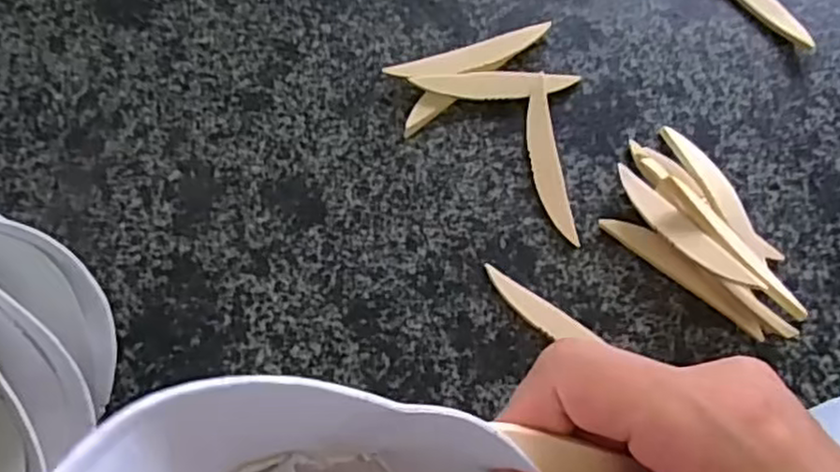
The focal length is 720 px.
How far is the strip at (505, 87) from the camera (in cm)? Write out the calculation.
Edges: (410, 80), (579, 80)
True size: about 8.3 cm
Size in pixels = 579 - 410 = 169 px
Depth = focal length * true size / size in pixels = 720 * 8.3 / 169 = 35.4 cm
